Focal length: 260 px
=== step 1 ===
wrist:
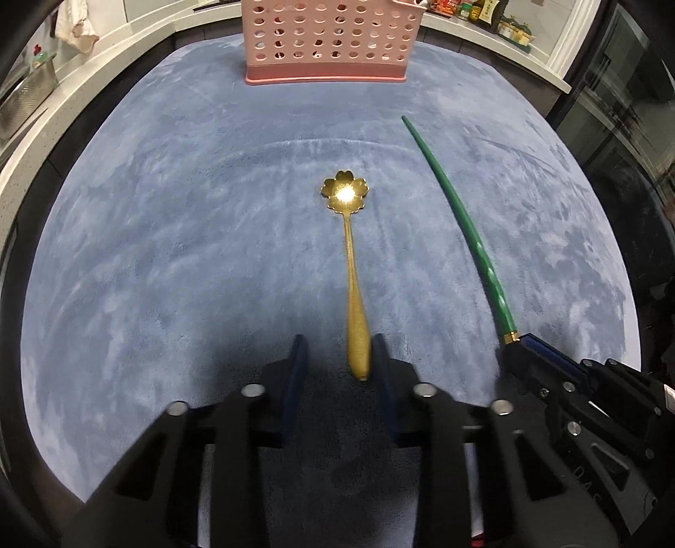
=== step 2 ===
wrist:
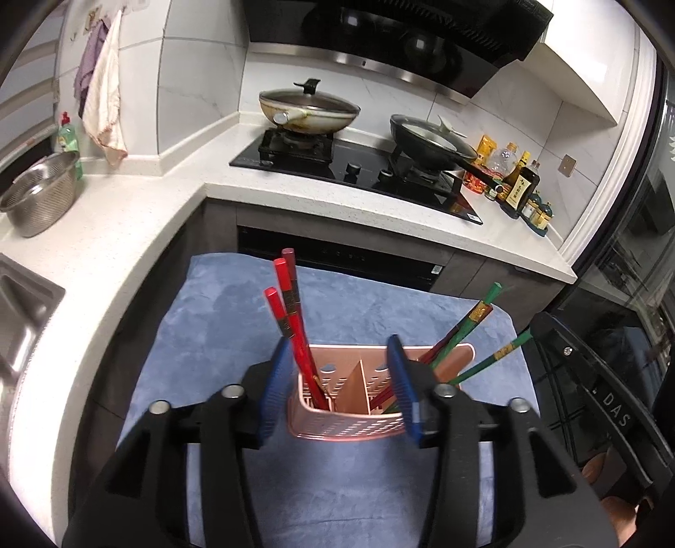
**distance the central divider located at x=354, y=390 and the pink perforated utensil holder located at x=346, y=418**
Estimated: 6.9 cm.

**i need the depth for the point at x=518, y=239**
Roughly 75.3 cm from the viewpoint.

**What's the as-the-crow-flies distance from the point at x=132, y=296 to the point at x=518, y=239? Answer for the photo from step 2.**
It's about 107.3 cm.

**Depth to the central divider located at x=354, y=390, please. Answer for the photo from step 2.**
Its depth is about 25.5 cm.

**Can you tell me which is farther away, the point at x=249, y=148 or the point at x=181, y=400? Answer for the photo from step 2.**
The point at x=249, y=148, I'd say.

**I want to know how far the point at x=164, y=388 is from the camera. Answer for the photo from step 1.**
10.5 cm, roughly.

